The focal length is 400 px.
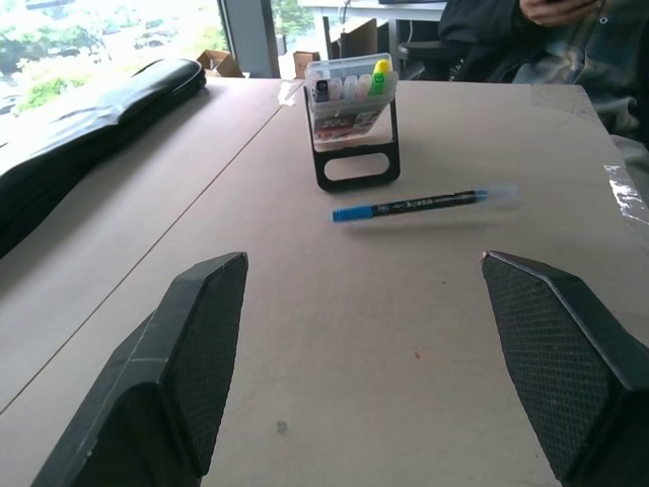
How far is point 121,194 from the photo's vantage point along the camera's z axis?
397mm

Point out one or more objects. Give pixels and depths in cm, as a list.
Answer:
- holder [351,121]: 36.1 cm

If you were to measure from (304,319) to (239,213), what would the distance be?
0.460 ft

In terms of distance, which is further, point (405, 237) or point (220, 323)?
point (405, 237)

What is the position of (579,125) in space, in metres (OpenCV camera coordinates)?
(0.283, -0.134, 0.437)

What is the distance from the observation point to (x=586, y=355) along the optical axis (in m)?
0.063

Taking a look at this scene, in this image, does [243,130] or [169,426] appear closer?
[169,426]

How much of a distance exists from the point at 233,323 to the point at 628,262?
292 millimetres

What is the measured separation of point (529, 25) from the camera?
2.576 ft

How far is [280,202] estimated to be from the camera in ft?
1.204

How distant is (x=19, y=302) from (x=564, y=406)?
34.7 cm

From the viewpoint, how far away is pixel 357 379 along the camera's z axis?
221 millimetres

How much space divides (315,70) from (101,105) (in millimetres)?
317

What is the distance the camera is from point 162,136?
49.7 centimetres

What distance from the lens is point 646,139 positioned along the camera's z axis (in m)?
0.701

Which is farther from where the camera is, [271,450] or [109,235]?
[109,235]

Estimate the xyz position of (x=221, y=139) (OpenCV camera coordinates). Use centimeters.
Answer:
(-12.4, -12.9, 48.2)

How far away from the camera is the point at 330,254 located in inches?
12.01
